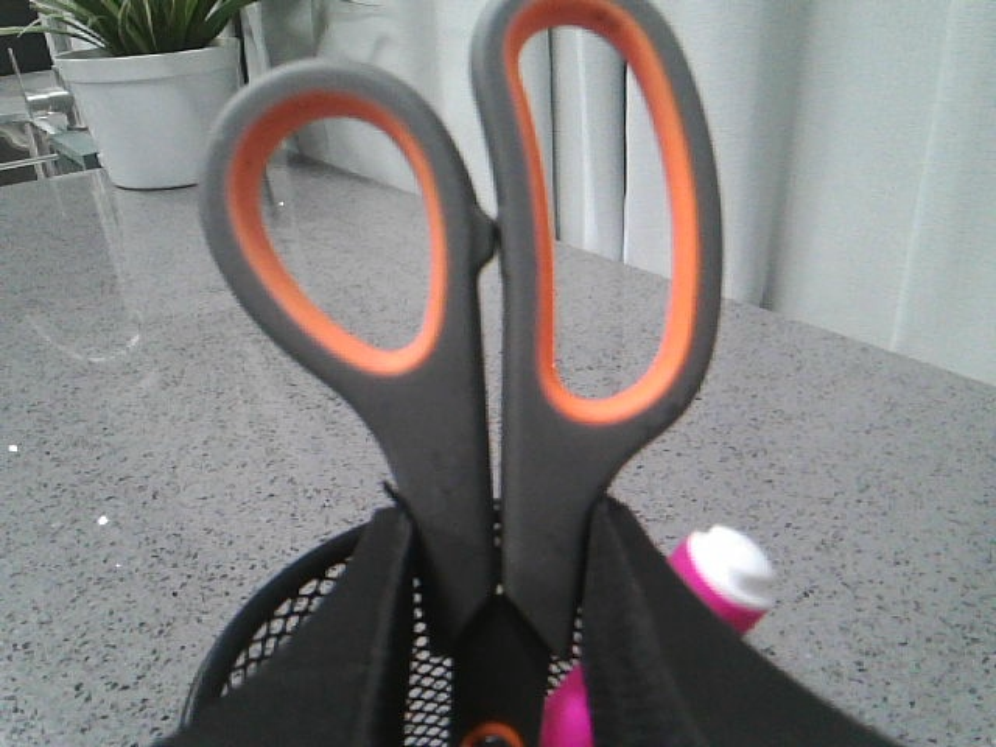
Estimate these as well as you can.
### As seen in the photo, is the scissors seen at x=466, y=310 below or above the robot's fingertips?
Above

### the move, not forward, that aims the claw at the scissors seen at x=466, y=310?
Left by 0.6 centimetres, up by 4.2 centimetres

